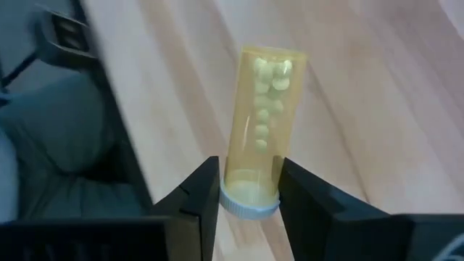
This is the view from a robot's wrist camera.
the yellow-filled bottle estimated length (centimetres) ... 6.4
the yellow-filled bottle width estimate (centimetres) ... 2.2
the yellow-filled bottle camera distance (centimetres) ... 8.1
